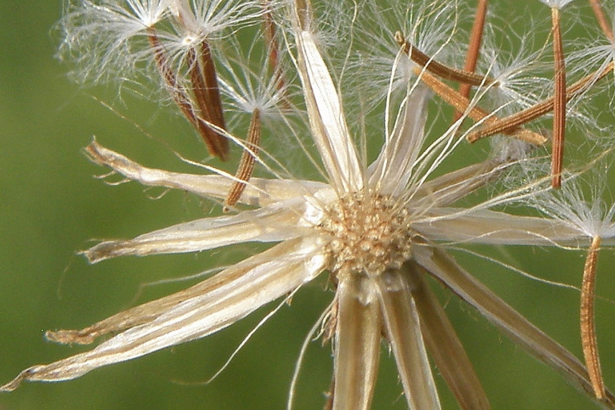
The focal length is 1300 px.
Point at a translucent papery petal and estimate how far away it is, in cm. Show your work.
Pixel: (188, 312)
Endpoints: (2, 389), (314, 258)
Size in pixels = sqrt((314 - 2)**2 + (389 - 258)**2) = 338 px
Physical size ~ 1.3 cm
Distance from the camera = focal length * physical size / size in pixels = 1300 * 1.3 / 338 = 5.0 cm
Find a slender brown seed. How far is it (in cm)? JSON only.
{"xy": [558, 101], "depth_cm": 5.0}
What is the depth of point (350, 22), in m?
0.06
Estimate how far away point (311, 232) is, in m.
0.05
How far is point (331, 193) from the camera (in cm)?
5.3
